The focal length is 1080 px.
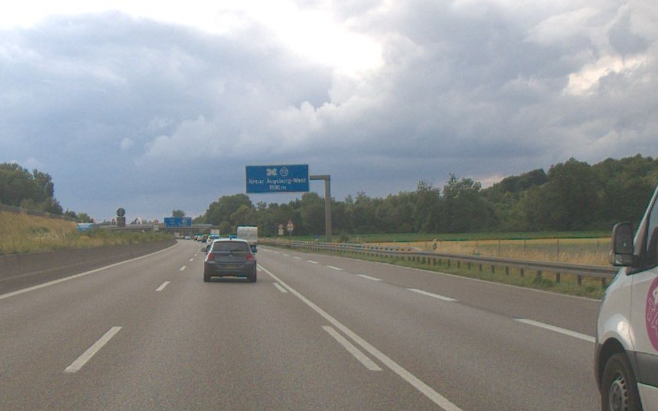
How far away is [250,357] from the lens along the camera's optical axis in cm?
1351

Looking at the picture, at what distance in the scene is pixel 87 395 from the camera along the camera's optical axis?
1017 centimetres

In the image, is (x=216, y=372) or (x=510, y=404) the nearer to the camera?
(x=510, y=404)

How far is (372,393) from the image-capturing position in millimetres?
10580

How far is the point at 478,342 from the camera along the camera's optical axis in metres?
15.9

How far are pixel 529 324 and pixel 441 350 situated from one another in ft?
16.5

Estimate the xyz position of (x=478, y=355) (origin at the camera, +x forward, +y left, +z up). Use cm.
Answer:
(1426, -194, -186)

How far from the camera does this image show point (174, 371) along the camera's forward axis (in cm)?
1201

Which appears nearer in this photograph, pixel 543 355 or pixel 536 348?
pixel 543 355

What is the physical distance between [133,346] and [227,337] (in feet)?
6.03

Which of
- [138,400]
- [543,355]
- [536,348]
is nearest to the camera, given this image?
[138,400]

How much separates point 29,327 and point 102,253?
38.4 m

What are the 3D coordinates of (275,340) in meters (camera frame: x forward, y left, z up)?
(15.74, 0.79, -1.89)

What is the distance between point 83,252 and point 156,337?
1276 inches

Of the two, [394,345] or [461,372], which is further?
[394,345]

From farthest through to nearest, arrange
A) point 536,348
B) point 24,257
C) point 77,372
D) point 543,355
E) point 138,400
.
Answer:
point 24,257 → point 536,348 → point 543,355 → point 77,372 → point 138,400

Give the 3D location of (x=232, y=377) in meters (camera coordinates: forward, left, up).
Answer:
(11.69, 1.05, -1.79)

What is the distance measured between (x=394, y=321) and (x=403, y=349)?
16.0ft

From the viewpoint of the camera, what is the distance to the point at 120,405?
9.65m

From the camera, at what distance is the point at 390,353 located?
1420cm

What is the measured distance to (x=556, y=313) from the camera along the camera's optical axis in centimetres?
2207

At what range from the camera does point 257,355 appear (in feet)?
45.5

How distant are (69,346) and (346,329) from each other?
5043 millimetres
